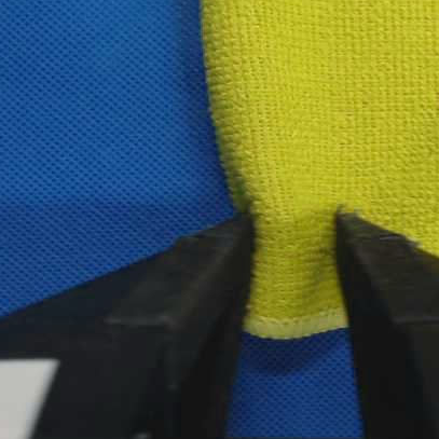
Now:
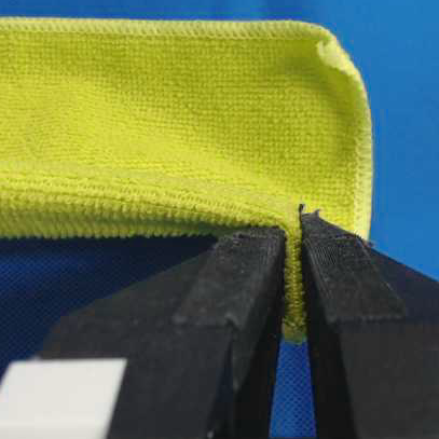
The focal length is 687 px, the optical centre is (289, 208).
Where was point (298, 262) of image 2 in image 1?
moved
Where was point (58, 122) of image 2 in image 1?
out of view
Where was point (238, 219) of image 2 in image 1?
moved
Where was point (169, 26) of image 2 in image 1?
out of view
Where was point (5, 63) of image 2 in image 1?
out of view
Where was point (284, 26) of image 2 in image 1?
out of view
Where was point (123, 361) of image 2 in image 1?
on the gripper
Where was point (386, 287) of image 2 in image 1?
on the gripper
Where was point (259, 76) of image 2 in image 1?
out of view
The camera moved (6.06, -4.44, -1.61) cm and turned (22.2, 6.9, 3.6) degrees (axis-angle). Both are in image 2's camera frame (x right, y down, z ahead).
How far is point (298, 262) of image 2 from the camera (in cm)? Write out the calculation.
Match in image 1: it moved, so can't triangulate
Depth by eye ≈ 14.1 cm
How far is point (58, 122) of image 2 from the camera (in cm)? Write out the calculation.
Match in image 1: out of view, so can't triangulate
Depth by eye ≈ 17.5 cm
